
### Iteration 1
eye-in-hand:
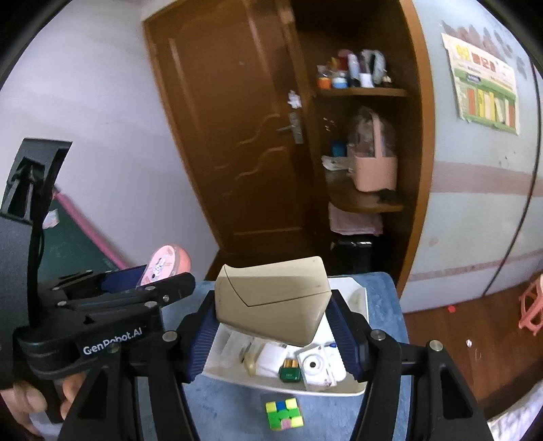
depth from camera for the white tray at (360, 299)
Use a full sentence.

By my estimate, the white tray at (360, 299) is 41.2 cm from the camera.

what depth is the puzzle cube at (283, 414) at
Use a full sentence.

The photo places the puzzle cube at (283, 414) at a depth of 25.6 cm.

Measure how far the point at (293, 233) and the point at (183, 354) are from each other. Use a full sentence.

As the crow flies, the point at (293, 233) to the point at (183, 354) is 147.5 cm.


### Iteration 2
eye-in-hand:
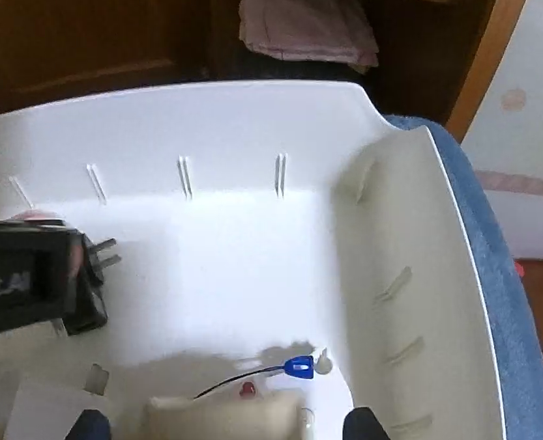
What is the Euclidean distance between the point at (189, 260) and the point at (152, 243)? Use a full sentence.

The real-world distance between the point at (189, 260) and the point at (152, 243) is approximately 2.7 cm.

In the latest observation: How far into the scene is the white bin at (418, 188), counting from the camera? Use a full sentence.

The z-distance from the camera to the white bin at (418, 188) is 18.9 cm.

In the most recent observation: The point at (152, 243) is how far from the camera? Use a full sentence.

By my estimate, the point at (152, 243) is 23.8 cm from the camera.

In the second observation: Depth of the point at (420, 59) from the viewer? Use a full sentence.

The photo places the point at (420, 59) at a depth of 63.3 cm.

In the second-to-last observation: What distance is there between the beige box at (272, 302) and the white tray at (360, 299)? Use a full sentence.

The white tray at (360, 299) lies at a distance from the beige box at (272, 302) of about 38.1 cm.

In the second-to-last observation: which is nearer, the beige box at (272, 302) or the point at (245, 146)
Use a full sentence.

Between the beige box at (272, 302) and the point at (245, 146), the one more in the foreground is the beige box at (272, 302).

